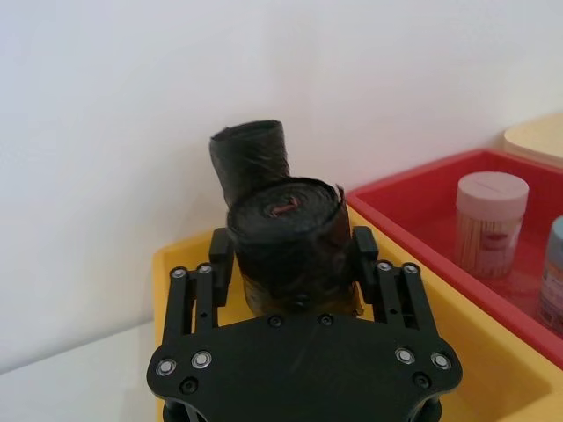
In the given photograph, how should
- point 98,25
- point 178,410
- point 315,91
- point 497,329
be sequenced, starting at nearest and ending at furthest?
point 178,410, point 497,329, point 98,25, point 315,91

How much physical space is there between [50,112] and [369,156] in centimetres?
27.0

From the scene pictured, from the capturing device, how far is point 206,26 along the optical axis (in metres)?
0.250

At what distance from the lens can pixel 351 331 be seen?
115 millimetres

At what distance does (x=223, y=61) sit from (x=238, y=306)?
0.206m

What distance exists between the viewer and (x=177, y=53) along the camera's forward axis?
0.248m

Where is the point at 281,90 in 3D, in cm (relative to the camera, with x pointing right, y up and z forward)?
(0.0, 10.1, 28.7)

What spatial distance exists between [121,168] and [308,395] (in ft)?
0.774

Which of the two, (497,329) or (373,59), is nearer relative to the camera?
(497,329)

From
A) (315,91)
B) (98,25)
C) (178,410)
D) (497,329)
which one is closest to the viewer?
(178,410)

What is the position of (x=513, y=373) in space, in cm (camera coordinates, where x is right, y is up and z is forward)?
(11.4, -7.9, 16.8)

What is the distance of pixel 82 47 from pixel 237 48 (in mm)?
105

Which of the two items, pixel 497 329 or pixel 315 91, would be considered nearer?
pixel 497 329

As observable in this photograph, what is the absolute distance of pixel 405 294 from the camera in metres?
0.146

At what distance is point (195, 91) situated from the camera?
26.2cm

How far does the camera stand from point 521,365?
163 millimetres

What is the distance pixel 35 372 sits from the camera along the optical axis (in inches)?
11.95

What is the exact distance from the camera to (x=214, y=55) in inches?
10.16

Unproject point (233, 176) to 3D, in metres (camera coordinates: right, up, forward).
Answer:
(-0.031, 0.023, 0.229)

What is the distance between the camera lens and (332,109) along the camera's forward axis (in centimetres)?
31.1

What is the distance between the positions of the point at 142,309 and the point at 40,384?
97 mm

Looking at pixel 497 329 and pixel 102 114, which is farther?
pixel 102 114

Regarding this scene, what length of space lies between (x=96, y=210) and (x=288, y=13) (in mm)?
220
